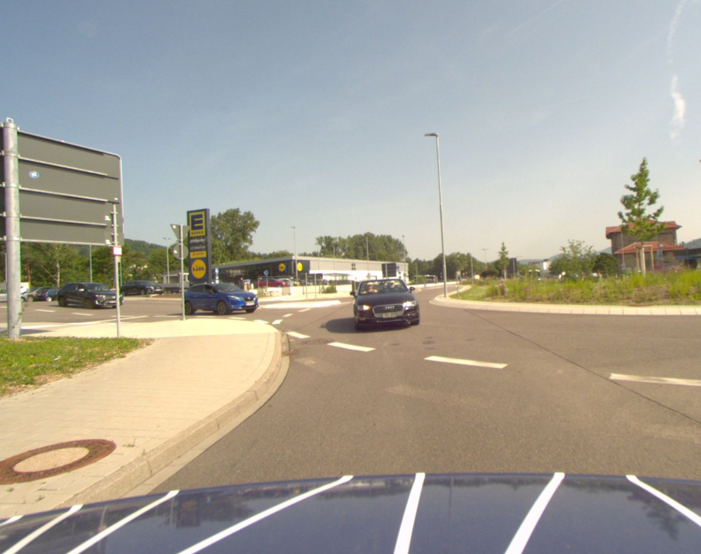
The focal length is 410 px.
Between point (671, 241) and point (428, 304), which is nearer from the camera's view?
point (428, 304)

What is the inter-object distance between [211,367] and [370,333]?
4.62 metres

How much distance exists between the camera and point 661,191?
17106mm

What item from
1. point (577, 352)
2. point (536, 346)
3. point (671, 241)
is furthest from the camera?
point (671, 241)

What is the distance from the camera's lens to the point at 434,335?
10154mm

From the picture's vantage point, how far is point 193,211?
140ft

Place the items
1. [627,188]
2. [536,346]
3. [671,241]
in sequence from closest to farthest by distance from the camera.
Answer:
[536,346], [627,188], [671,241]

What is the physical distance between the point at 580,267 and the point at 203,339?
2054 centimetres

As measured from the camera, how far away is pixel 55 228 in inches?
515

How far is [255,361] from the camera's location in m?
8.25

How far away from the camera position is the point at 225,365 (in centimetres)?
790

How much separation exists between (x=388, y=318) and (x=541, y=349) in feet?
13.4

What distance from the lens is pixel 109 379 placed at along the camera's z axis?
23.2 ft

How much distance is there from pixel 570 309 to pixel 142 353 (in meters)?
11.3

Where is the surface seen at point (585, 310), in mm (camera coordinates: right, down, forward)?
(7137, 1016, 11329)

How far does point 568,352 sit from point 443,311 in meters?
8.07

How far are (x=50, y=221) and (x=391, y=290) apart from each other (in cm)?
965

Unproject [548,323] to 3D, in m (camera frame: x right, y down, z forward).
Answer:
(5.34, 1.26, 10.23)

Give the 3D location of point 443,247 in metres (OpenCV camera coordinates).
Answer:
(4.63, -1.39, 19.30)

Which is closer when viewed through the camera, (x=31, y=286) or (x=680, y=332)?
(x=680, y=332)

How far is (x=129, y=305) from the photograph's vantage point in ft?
106

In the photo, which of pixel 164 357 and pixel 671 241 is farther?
pixel 671 241

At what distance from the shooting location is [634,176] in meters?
17.7
